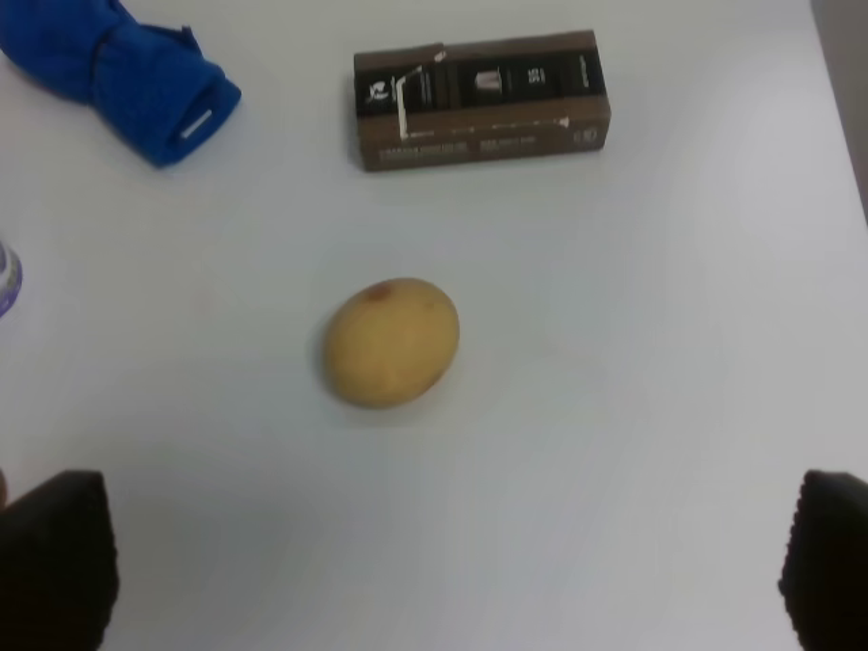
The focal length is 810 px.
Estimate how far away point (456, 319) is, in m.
0.431
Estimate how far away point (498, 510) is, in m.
0.414
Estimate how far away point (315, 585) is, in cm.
40.4
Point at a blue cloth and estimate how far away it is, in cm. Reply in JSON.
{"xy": [122, 61], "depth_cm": 48.5}
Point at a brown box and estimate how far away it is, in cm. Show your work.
Location: (482, 98)
Endpoints: (355, 113), (605, 88)
Apparent size = sqrt((605 - 355)**2 + (113 - 88)**2) = 251 px
Physical size ~ 14.4 cm
Distance from the camera = focal length * physical size / apparent size = 810 * 14.4 / 251 = 46.5 cm
